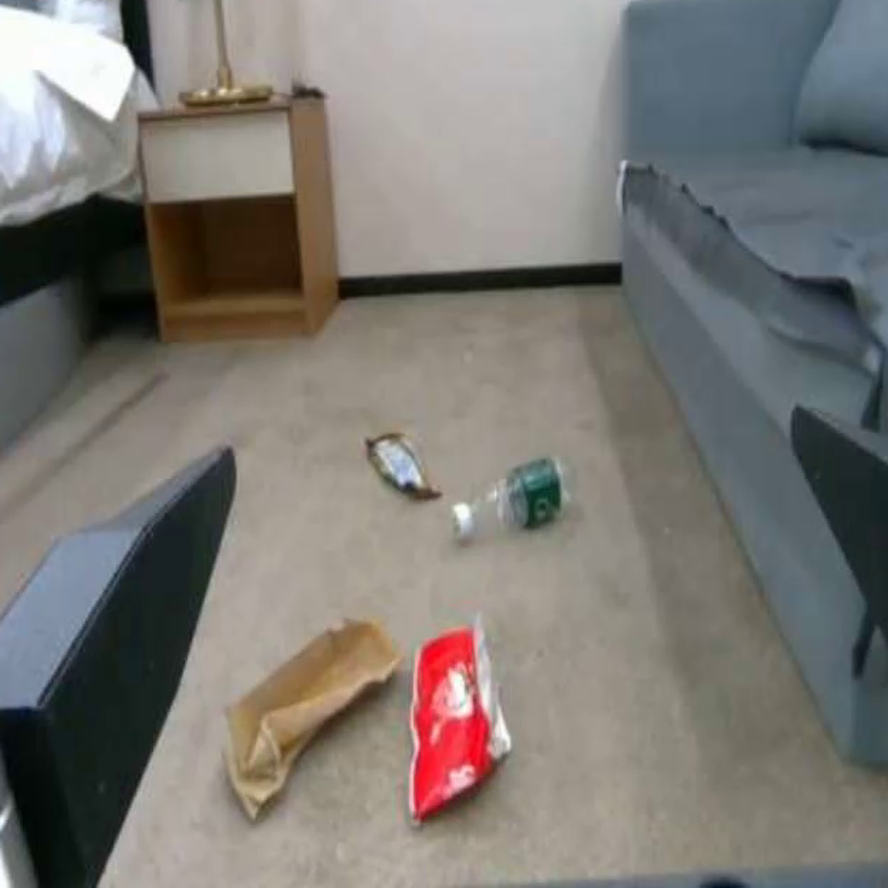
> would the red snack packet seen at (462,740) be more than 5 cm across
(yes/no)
yes
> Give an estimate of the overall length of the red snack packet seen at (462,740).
14.6 cm
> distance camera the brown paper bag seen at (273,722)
61.5 cm
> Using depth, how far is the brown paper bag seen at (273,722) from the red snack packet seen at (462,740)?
16.8 cm
